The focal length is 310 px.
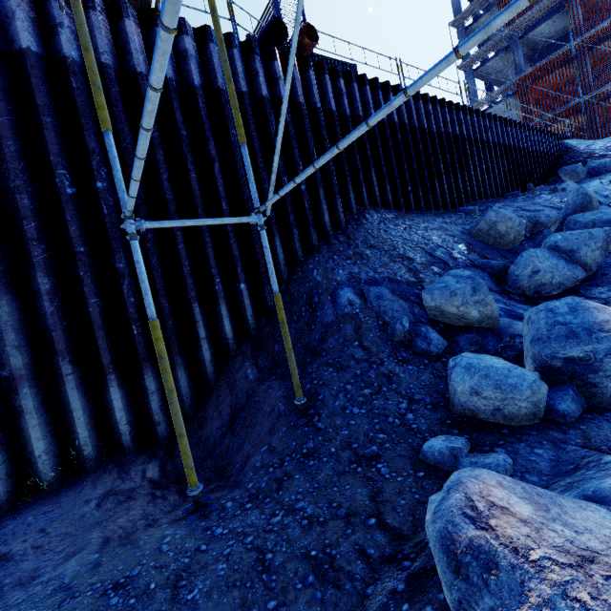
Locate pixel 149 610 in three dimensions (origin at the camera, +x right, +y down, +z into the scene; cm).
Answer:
(-112, 220, 220)

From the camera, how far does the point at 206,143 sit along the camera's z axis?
19.5 ft

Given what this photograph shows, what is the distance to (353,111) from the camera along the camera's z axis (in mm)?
8383

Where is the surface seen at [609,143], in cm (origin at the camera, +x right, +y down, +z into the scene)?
(1664, -886, 1672)

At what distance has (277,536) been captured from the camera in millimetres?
2570

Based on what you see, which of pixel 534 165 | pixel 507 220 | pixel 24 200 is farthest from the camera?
pixel 534 165

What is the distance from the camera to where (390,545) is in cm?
215

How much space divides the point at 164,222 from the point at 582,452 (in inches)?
168

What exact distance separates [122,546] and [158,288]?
3535 millimetres

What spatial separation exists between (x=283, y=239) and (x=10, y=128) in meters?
4.59

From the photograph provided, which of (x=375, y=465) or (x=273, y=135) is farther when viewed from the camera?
(x=273, y=135)

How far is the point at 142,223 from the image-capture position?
3.17 m

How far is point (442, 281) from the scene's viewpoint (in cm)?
502

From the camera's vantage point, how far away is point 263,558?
2.38m

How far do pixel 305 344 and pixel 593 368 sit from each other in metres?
3.92

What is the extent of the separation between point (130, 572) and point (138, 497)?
1.57 metres

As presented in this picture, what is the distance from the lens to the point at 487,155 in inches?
483

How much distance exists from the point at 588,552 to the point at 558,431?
2.02 m

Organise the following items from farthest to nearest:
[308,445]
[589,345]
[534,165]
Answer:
[534,165] → [308,445] → [589,345]

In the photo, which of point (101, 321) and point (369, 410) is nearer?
point (369, 410)

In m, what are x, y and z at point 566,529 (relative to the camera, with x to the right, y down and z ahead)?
(1.06, 0.91, 1.25)

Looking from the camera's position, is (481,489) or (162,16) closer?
(162,16)

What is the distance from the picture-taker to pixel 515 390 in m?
2.82
